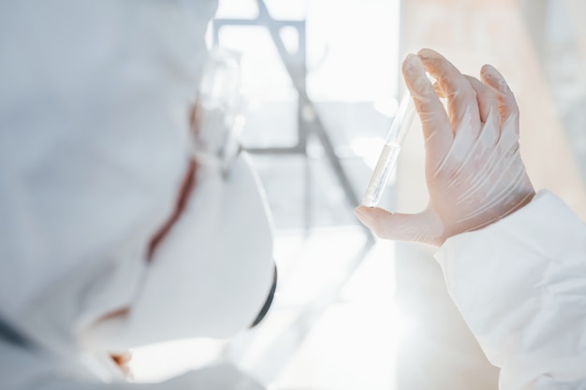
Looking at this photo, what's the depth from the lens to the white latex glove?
53.5 cm.
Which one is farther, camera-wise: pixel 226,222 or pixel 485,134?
Pixel 485,134.
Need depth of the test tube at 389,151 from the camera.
54.3 cm.
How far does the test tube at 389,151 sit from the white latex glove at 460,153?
5.4 cm.
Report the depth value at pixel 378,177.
54.5 cm.
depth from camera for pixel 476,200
55.2 cm.
